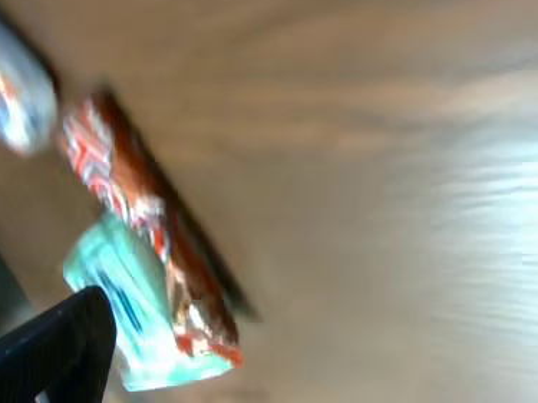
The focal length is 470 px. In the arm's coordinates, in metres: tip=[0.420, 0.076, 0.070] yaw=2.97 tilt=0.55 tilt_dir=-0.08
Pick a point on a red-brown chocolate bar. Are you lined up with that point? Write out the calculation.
Red-brown chocolate bar: at (98, 139)
Going straight down, the gripper lands at: (464, 150)
Offset right in the image ~ -0.190 m
Offset up in the image ~ -0.040 m (as if seen from straight overhead; perspective puts the point's pixel above the landing spot)
Image right, in the arm's axes = (cos(yaw), sin(yaw)) = (cos(2.97), sin(2.97)) = (-0.985, 0.171)
Image up, in the arm's axes = (-sin(yaw), cos(yaw)) = (-0.171, -0.985)
Move = offset right * image right + offset up * image up = -0.190 * (-0.985, 0.171) + (-0.040) * (-0.171, -0.985) = (0.194, 0.007) m
Target = tip + move = (0.420, 0.076) + (0.194, 0.007) = (0.614, 0.083) m
Distance to move = sqrt(0.194**2 + 0.007**2) = 0.194 m
Lined up (within 0.02 m)? 0.194 >= 0.02, so no
